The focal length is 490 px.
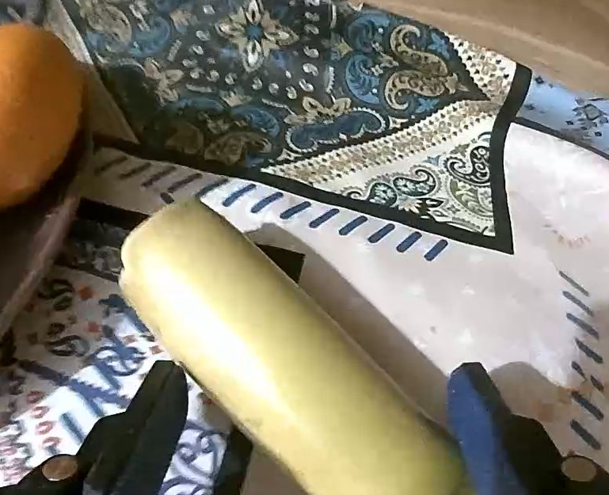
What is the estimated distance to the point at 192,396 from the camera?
0.13m

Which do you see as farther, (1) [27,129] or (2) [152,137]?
(2) [152,137]

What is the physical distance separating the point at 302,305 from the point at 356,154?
9.5 centimetres

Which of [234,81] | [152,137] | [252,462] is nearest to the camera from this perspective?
[252,462]

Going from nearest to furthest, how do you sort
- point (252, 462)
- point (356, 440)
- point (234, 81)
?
point (356, 440) → point (252, 462) → point (234, 81)

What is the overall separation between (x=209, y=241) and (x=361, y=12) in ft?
0.39

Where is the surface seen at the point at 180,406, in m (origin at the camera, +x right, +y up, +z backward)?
(-0.029, -0.037, -0.108)

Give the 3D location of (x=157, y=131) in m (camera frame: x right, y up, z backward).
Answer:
(-0.059, 0.047, -0.188)

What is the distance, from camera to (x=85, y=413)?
0.12 m

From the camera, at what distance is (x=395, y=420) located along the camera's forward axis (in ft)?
0.34

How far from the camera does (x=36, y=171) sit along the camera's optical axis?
0.406 ft

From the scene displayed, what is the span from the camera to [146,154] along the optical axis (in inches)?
6.92

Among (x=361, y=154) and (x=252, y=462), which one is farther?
(x=361, y=154)

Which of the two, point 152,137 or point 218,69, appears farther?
point 218,69

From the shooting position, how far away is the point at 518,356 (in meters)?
0.14

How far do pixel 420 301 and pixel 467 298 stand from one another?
17 mm

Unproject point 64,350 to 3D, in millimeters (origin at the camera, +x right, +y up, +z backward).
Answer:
(-70, -30, -129)

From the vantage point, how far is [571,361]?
14.2 centimetres

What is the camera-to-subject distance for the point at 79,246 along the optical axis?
147mm

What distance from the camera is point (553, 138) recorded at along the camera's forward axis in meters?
0.20

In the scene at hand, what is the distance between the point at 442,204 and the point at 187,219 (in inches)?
4.06

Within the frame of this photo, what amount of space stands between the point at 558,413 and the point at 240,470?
0.10 meters

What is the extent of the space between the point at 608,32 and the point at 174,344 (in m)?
0.22
